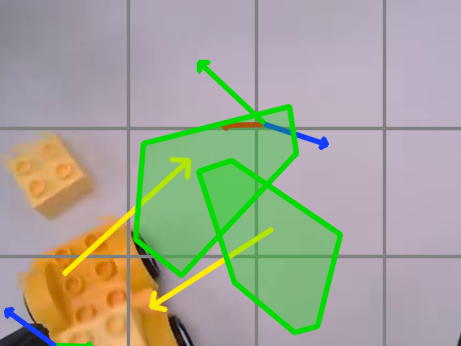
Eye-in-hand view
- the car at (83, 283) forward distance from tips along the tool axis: 9.2 cm.
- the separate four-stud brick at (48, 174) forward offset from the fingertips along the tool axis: 14.0 cm.
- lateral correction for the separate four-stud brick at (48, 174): Left 11.2 cm.
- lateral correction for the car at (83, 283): Left 8.2 cm.
